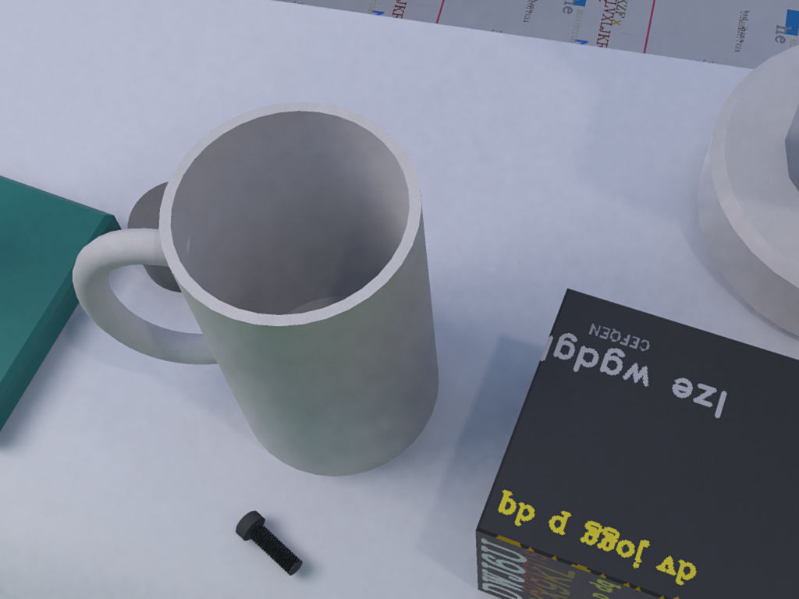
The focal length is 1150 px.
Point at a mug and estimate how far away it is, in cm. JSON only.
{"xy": [292, 249], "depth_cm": 36.8}
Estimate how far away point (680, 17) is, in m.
1.42
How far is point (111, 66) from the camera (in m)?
0.46
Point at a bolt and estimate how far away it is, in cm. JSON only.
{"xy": [268, 541], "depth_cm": 35.8}
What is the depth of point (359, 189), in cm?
33.5
